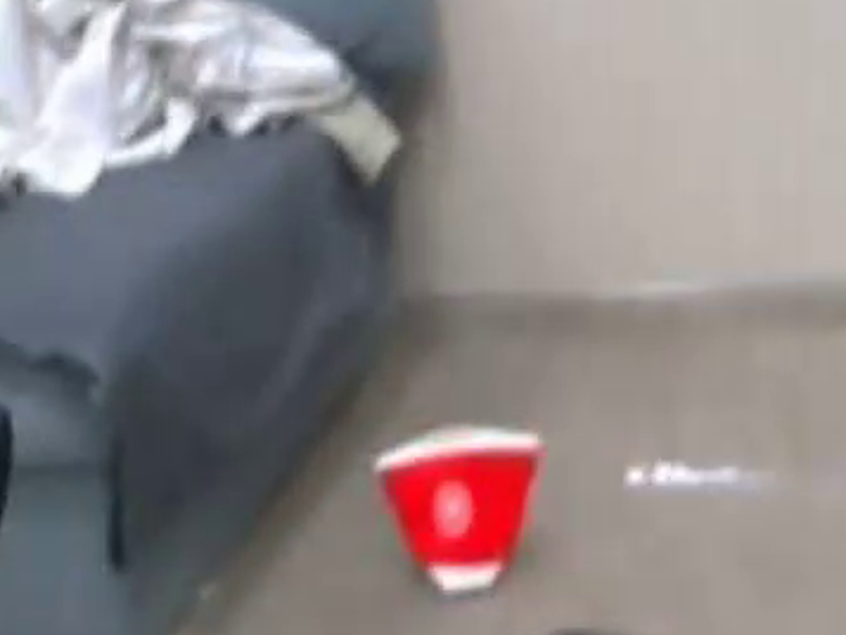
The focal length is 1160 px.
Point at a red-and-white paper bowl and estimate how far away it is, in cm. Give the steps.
Pixel: (456, 482)
Edge pixels: (404, 533), (535, 477)
Size in the image = sqrt((535 - 404)^2 + (533 - 477)^2) = 142 px
Physical size ≈ 12.8 cm
Depth = focal length * physical size / size in the image = 1160 * 12.8 / 142 = 104.6 cm
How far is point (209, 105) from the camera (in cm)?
130.9
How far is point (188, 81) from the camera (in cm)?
130.4
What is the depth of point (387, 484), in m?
1.096
